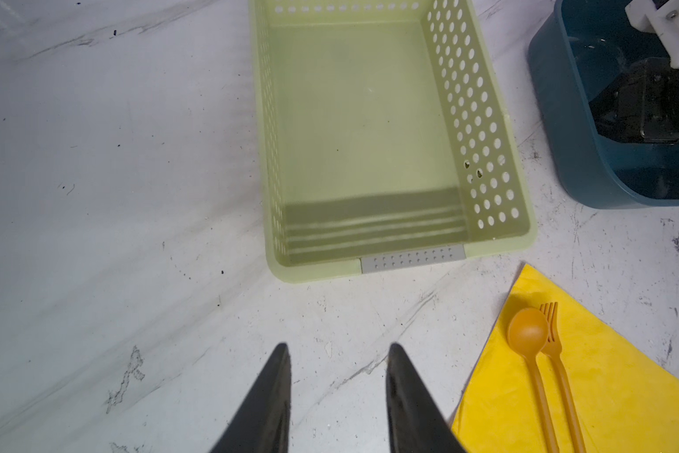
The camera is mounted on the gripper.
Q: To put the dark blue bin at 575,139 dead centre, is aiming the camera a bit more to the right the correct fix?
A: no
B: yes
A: B
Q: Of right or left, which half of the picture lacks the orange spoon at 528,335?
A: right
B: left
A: B
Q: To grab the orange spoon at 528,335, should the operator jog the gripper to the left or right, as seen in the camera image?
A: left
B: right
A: B
